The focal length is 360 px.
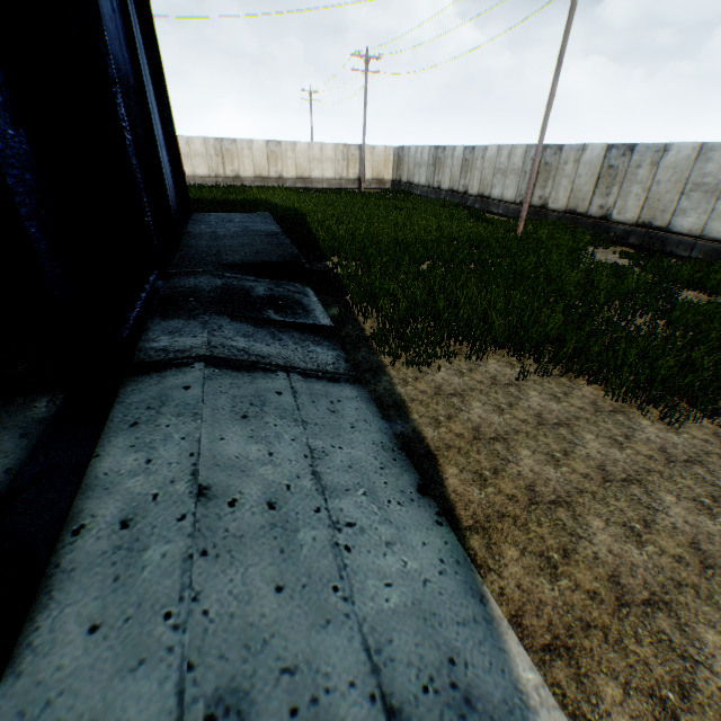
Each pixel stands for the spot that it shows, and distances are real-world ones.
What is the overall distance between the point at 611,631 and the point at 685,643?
52 cm

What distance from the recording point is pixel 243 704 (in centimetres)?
183

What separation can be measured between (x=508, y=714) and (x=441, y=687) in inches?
17.2

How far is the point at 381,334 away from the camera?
6605mm

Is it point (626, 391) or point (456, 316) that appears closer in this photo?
point (626, 391)

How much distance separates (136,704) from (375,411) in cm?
352

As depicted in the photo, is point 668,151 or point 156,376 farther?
point 668,151

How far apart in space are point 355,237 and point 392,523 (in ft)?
38.3

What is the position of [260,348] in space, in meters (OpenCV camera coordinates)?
(-1.50, -0.18, 5.42)

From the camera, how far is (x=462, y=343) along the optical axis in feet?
22.0

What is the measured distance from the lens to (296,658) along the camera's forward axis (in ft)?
6.83

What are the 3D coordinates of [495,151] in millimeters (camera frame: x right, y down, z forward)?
(8116, -12599, 21734)

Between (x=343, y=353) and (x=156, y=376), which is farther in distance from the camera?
(x=343, y=353)

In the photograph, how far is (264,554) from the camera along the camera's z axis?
2.57 m

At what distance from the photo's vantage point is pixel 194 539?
2.51m

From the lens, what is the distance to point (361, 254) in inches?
452

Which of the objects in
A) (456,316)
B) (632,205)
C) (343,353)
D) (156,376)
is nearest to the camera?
(156,376)

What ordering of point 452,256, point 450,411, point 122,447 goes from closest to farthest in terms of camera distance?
1. point 122,447
2. point 450,411
3. point 452,256

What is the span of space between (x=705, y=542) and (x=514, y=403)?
7.69ft

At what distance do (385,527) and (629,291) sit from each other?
8.36 m

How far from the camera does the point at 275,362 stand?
5.19 meters

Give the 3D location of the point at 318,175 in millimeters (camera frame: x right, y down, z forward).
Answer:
(-3900, -17109, 33281)

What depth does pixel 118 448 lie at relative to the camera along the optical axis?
322 cm
